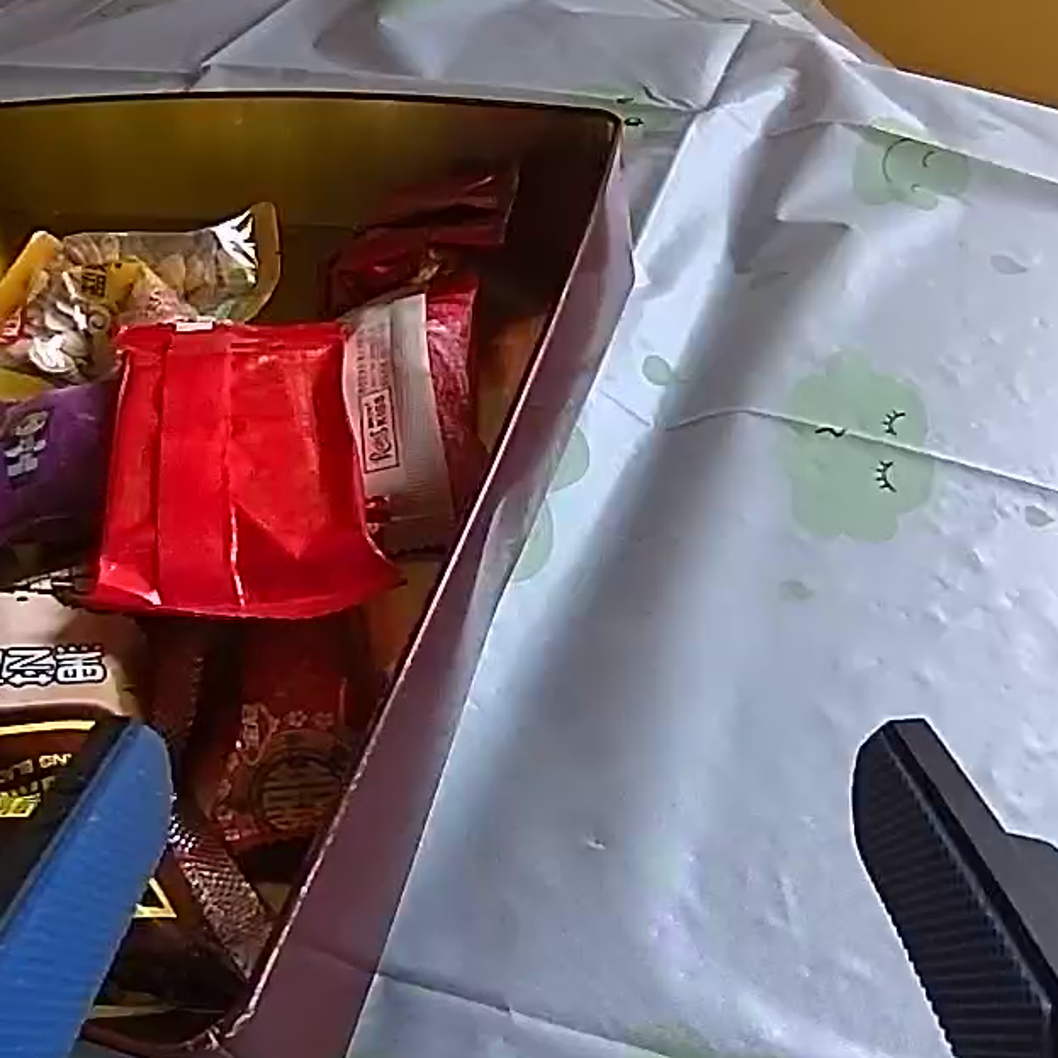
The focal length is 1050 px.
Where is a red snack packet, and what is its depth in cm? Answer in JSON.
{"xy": [238, 488], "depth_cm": 20.8}
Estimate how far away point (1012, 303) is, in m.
0.31
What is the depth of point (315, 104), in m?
0.33
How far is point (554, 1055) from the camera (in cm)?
16.1
